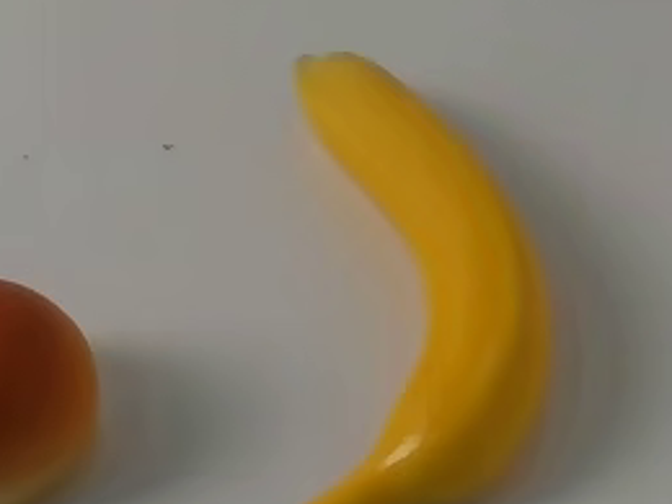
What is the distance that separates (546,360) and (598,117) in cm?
13.3

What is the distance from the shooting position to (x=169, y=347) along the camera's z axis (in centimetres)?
49.3

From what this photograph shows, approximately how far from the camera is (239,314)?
49.9 cm

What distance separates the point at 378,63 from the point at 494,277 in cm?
15.0

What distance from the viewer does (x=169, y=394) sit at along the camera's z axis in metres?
0.480

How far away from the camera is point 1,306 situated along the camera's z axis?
44.2cm

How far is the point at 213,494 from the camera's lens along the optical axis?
1.482 ft

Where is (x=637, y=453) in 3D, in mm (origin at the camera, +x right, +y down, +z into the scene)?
(87, 59, 447)

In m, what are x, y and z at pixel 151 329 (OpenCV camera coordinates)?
(-0.058, 0.025, 0.499)

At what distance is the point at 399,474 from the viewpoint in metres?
0.425

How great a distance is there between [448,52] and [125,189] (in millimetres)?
131

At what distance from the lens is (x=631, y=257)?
1.639 feet

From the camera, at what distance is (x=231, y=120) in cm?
56.4

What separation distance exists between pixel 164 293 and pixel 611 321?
0.144m

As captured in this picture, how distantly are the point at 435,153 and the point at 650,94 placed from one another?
10.2cm

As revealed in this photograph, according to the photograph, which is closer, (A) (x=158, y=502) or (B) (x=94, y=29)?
(A) (x=158, y=502)

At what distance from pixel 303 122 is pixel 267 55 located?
4.1cm

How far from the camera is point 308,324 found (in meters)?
0.493

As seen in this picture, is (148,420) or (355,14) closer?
(148,420)

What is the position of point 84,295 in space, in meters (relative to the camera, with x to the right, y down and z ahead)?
(-0.081, 0.014, 0.511)
